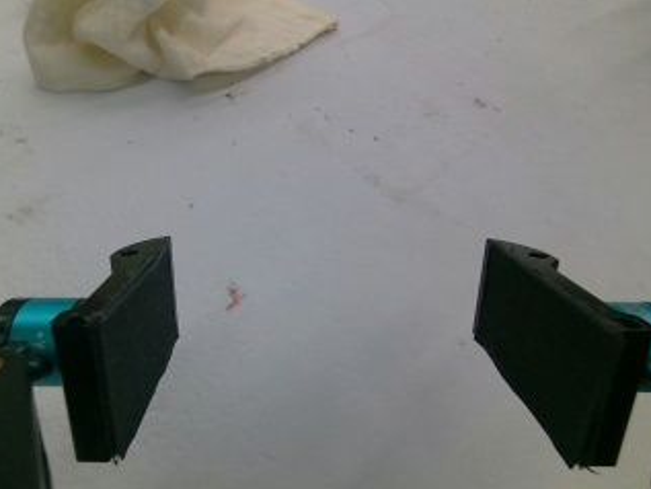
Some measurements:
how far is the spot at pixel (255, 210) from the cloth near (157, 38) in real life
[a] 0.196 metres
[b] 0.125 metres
[b] 0.125 metres

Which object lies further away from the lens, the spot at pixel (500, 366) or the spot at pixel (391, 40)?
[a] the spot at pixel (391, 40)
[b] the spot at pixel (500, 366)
[a] the spot at pixel (391, 40)

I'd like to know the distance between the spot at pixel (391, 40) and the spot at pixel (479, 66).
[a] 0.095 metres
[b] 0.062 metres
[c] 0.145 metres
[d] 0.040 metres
[b] 0.062 metres

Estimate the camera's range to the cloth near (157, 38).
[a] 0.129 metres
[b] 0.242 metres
[b] 0.242 metres

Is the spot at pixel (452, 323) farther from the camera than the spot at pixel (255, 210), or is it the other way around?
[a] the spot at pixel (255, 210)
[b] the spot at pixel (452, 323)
[a] the spot at pixel (255, 210)

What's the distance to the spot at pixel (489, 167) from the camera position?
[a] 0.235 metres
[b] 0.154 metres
[a] 0.235 metres

